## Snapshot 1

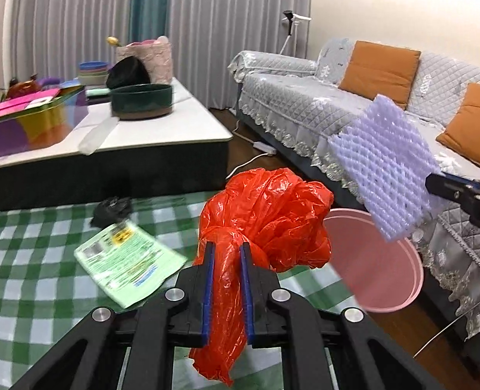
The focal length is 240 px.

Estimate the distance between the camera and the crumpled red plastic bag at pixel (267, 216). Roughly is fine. 13cm.
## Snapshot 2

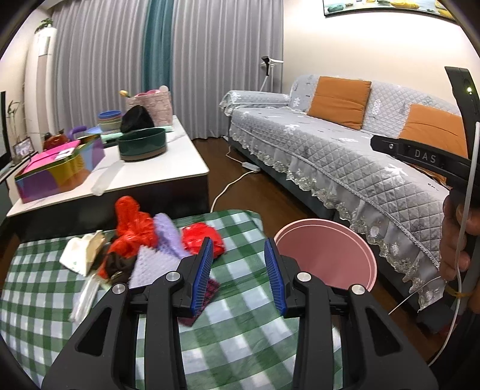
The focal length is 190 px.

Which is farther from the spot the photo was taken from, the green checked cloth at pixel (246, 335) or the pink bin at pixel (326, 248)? The pink bin.
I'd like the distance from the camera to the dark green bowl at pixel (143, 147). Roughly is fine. 40cm.
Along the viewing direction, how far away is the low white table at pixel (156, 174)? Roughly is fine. 35cm.
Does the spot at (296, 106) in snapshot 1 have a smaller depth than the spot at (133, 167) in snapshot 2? No.
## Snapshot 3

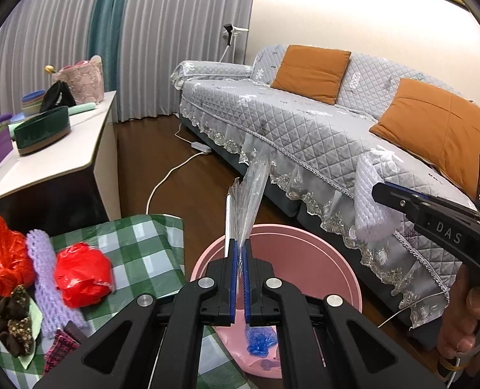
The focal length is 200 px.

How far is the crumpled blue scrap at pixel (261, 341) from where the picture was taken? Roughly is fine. 36cm.
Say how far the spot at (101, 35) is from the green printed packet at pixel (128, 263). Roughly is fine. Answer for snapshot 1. 213cm.
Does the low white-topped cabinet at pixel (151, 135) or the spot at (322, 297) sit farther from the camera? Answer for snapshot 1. The low white-topped cabinet at pixel (151, 135).
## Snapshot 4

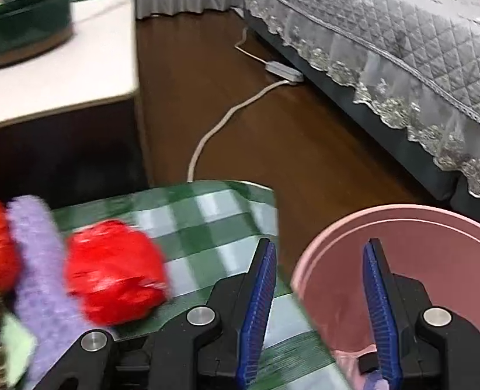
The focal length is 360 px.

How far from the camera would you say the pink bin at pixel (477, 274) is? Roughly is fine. 33cm.
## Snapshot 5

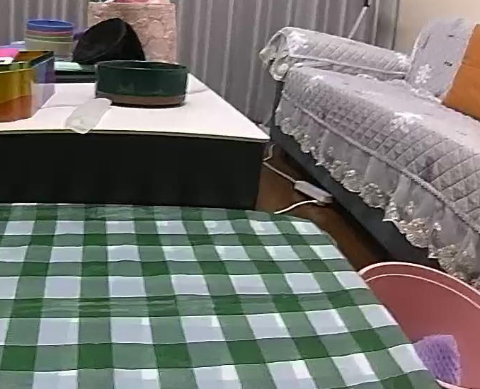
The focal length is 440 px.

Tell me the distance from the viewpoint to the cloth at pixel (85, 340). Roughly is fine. 30cm.
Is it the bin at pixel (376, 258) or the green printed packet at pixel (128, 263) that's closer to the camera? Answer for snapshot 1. The green printed packet.
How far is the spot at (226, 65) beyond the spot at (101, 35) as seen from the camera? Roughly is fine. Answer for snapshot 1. 57cm.
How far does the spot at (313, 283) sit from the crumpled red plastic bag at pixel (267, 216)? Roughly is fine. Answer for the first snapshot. 18cm.
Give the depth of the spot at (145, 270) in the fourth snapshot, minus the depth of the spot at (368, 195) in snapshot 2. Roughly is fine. -30cm.
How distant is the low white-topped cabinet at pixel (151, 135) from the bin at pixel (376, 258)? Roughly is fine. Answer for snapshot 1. 52cm.
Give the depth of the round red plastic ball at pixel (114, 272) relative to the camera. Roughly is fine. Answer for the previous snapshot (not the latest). 22cm.
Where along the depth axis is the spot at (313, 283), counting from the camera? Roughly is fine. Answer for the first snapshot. 27cm.
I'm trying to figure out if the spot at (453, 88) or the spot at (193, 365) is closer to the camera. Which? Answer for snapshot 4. The spot at (193, 365).
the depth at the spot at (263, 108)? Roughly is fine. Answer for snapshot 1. 137cm.
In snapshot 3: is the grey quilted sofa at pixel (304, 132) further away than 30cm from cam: Yes.
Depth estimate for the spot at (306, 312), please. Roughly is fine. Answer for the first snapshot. 7cm.
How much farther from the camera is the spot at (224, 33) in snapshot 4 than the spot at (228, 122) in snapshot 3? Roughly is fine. 79cm.
